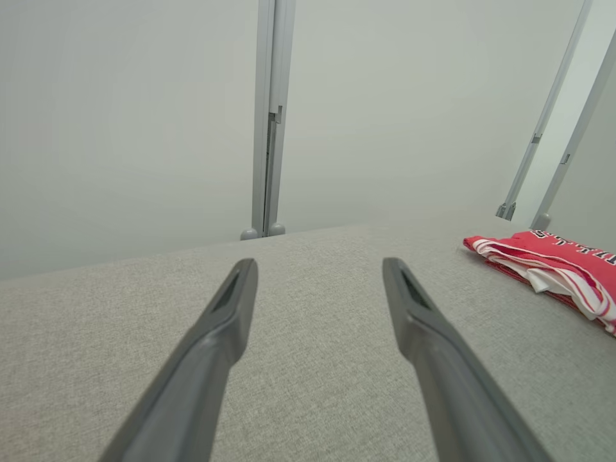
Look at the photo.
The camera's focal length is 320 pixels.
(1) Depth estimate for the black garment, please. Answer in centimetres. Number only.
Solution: Can't see any black garment.
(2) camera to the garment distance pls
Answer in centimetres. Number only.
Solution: 32.0
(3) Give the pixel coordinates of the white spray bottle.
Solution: No white spray bottle visible.
